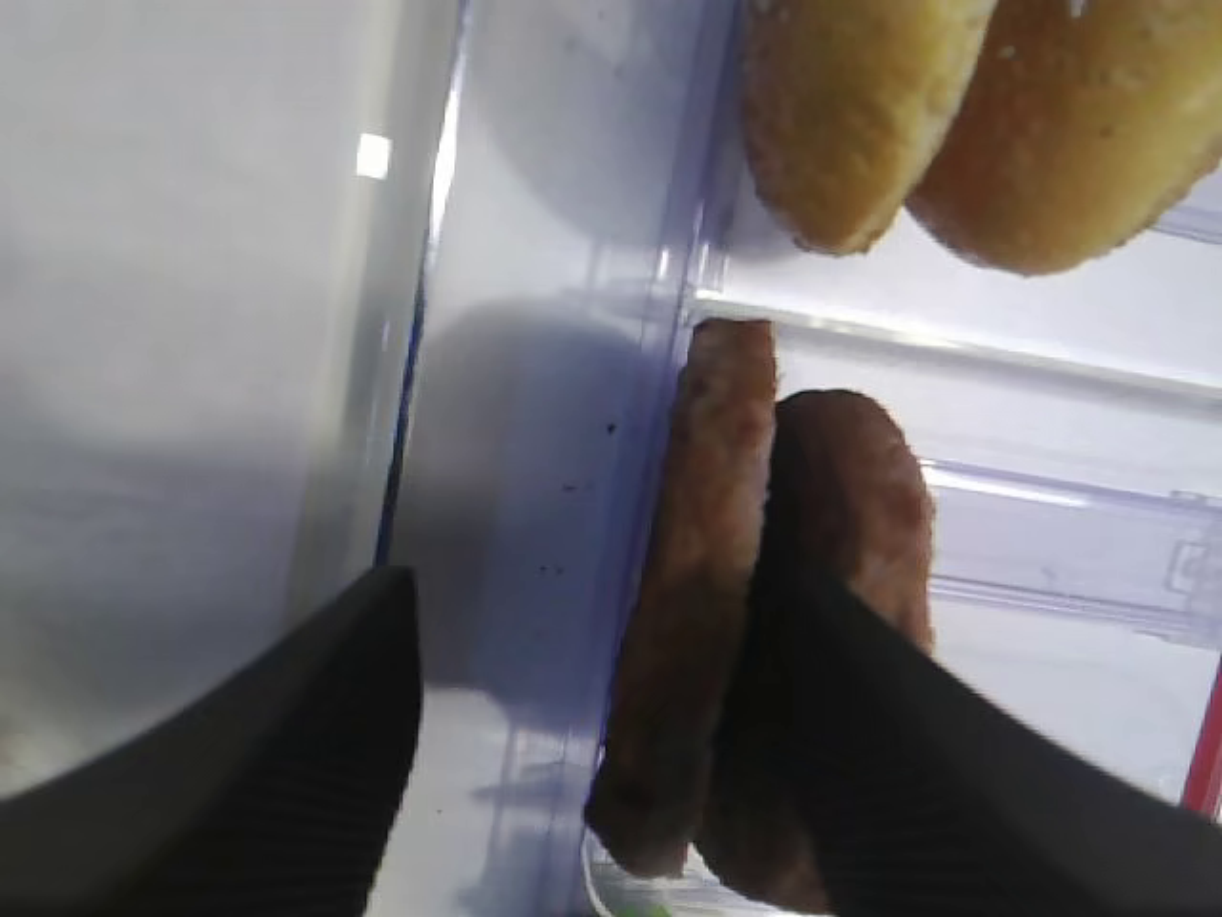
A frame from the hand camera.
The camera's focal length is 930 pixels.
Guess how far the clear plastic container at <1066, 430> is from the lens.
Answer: 23.5 centimetres
